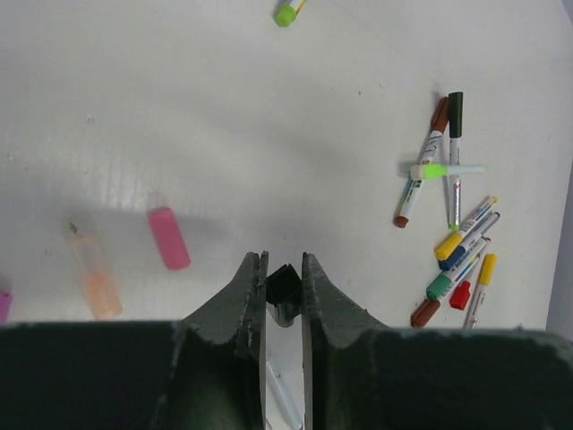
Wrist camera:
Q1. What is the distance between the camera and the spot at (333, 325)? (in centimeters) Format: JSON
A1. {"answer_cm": 7.4}

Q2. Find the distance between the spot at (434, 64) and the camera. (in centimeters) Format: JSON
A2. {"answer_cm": 32.4}

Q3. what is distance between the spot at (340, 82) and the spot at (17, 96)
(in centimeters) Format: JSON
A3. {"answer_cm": 18.9}

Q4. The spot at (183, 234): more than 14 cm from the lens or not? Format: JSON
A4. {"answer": true}

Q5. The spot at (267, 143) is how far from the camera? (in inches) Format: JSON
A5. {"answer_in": 8.4}

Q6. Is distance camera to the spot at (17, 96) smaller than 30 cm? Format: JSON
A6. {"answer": true}

